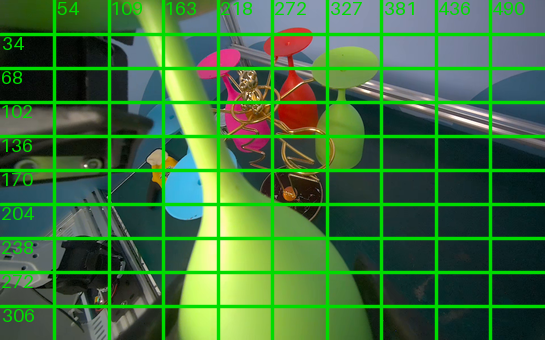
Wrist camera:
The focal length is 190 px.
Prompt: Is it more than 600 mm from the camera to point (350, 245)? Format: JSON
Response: {"estimate": false}

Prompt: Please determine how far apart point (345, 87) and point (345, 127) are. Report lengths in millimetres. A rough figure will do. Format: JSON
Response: {"estimate_mm": 81}

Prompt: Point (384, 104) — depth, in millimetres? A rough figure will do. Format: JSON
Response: {"estimate_mm": 563}

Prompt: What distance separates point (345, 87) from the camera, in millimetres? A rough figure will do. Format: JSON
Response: {"estimate_mm": 213}

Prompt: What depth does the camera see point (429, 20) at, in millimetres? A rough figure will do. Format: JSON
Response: {"estimate_mm": 386}

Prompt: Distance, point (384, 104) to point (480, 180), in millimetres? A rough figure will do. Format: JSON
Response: {"estimate_mm": 271}

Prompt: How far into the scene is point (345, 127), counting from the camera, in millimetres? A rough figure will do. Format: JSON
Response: {"estimate_mm": 283}

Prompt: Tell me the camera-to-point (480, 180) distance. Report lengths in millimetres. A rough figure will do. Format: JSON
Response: {"estimate_mm": 406}

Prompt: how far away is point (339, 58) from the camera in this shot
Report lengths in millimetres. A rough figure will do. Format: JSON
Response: {"estimate_mm": 242}

